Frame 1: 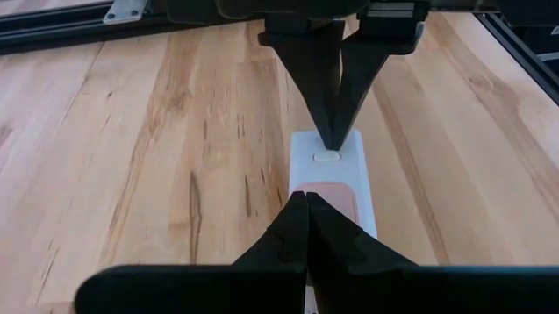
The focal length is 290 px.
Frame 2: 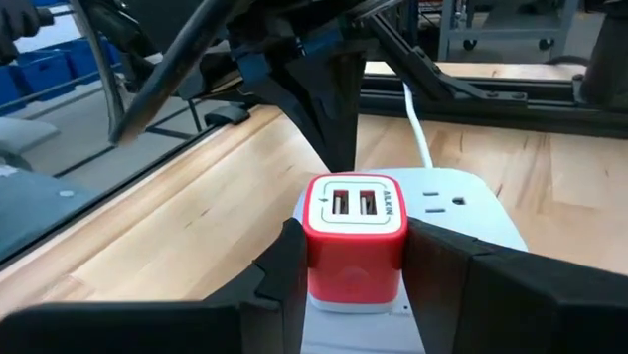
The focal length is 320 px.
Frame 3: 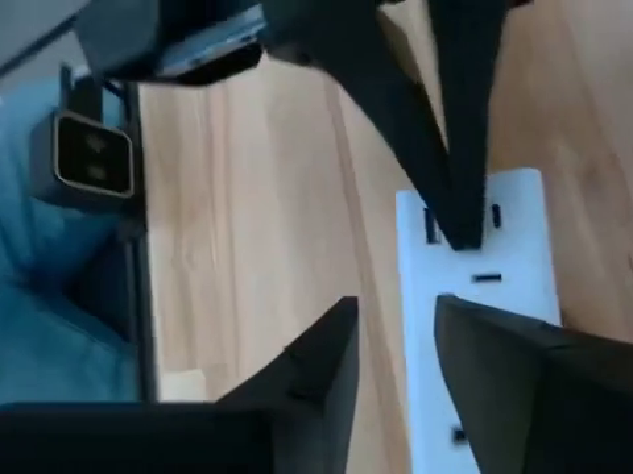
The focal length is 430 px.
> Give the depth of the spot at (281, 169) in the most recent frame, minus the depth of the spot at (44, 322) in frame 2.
19 centimeters
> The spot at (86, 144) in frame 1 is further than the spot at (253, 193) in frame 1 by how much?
about 4 centimeters
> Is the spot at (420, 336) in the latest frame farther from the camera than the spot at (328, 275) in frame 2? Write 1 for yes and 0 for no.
1
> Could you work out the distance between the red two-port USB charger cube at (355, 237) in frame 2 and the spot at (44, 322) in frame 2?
about 7 centimeters
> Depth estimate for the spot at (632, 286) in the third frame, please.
about 14 centimeters
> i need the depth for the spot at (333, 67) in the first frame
about 16 centimeters
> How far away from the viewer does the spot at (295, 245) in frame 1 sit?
about 7 centimeters
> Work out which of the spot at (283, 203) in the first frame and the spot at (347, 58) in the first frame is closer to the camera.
the spot at (347, 58) in the first frame
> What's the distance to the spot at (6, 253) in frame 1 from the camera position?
about 18 centimeters
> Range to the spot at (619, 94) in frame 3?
about 15 centimeters
